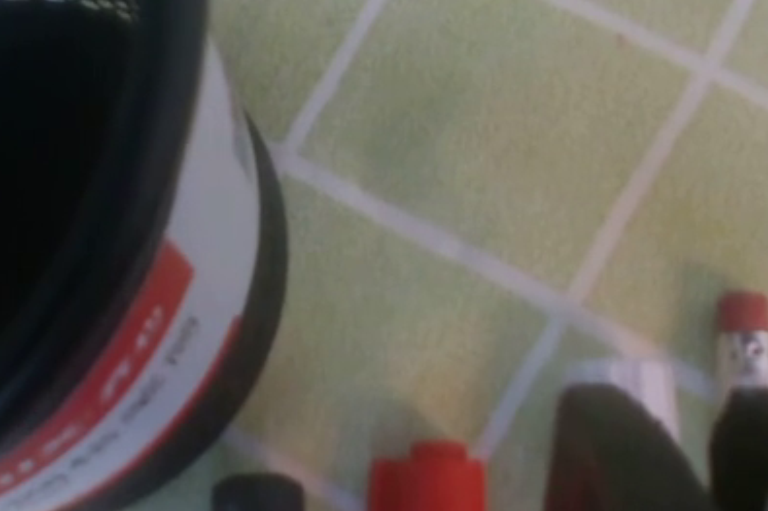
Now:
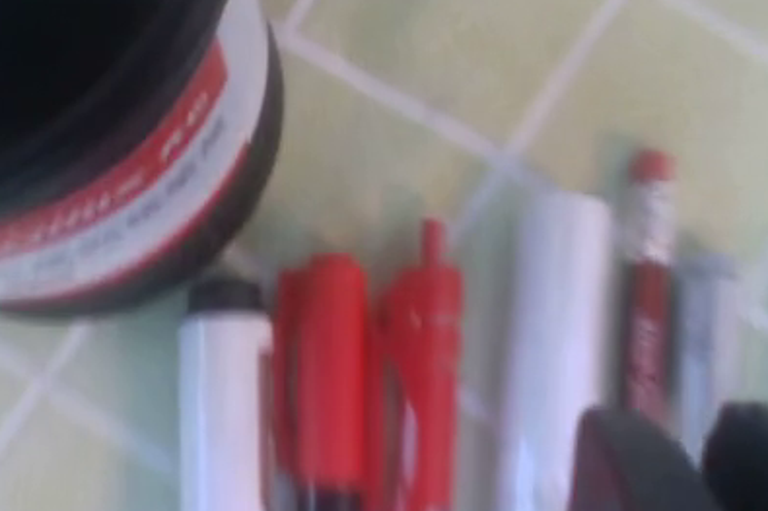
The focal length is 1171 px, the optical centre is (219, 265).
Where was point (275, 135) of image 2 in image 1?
[278, 287]
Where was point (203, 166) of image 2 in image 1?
[174, 374]
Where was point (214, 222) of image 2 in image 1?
[203, 415]
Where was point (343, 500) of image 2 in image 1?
out of view
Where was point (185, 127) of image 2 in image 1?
[135, 353]
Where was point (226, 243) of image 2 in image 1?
[223, 426]
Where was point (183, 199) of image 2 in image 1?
[153, 412]
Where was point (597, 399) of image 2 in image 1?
out of view
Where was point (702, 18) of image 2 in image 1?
out of view
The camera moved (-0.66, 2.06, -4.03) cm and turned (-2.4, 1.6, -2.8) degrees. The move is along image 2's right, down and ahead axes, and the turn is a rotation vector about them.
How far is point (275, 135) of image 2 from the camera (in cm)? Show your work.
Match in image 1: (278, 287)
Lens distortion: small
With the camera's turn undone = (278, 287) rotated by (2.4, -1.6, 2.8) degrees = (245, 240)
Parallax in y = 240 - 135 = 105 px
Pixels from centre = 240 - 265 = -25 px
Depth = (focal length × move down - pixels from centre × move ahead) / parallax = (1171 × 2.06 - (-25) × (-4.03)) / 105 = (2412.26 - 100.75) / 105 = 2311.51 / 105 = 22.0 cm
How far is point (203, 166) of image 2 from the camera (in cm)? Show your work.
Match in image 1: (174, 374)
Lens distortion: small
With the camera's turn undone = (174, 374) rotated by (2.4, -1.6, 2.8) degrees = (137, 322)
Parallax in y = 322 - 166 = 156 px
Pixels from centre = 322 - 265 = 57 px
Depth = (focal length × move down - pixels from centre × move ahead) / parallax = (1171 × 2.06 - 57 × (-4.03)) / 156 = (2412.26 - (-229.71)) / 156 = 2641.97 / 156 = 16.9 cm
